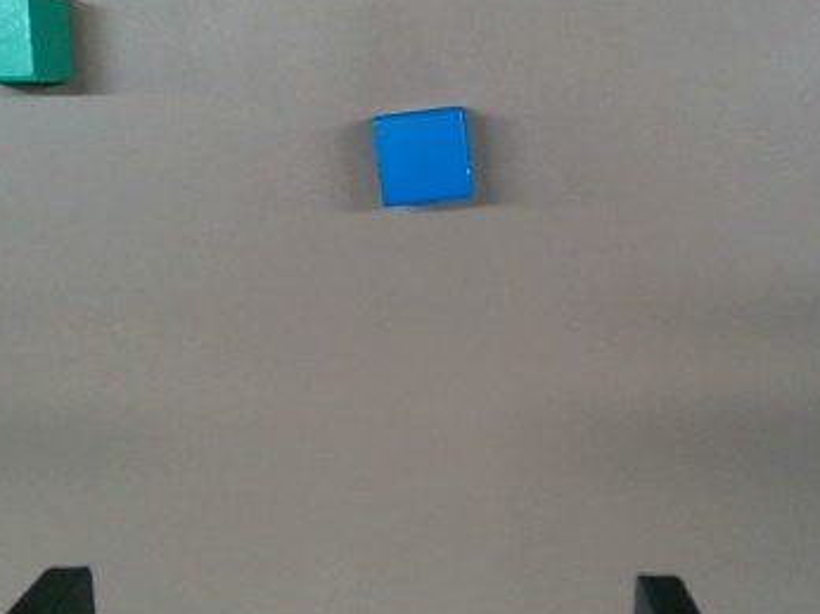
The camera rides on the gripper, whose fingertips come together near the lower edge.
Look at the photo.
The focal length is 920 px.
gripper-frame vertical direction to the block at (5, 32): up
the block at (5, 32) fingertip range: 43.9 cm
